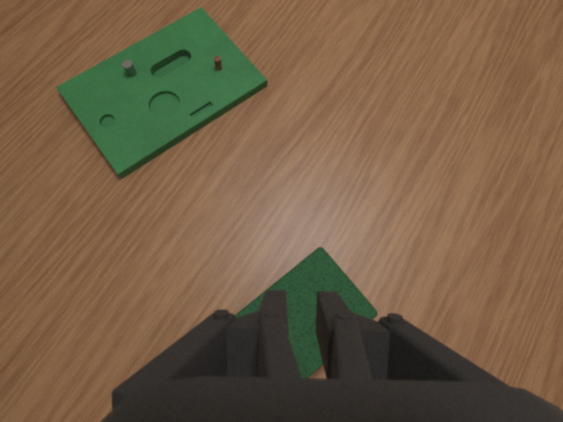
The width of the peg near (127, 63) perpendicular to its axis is 0.008 meters.
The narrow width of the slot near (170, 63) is 0.015 meters.
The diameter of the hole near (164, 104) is 0.026 meters.
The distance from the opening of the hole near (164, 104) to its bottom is 0.004 meters.
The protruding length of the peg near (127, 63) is 0.012 meters.
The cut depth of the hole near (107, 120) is 0.004 meters.
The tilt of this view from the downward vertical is 18°.
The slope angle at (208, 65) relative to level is 0°.
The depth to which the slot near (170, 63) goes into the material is 0.008 meters.
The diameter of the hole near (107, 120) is 0.012 meters.
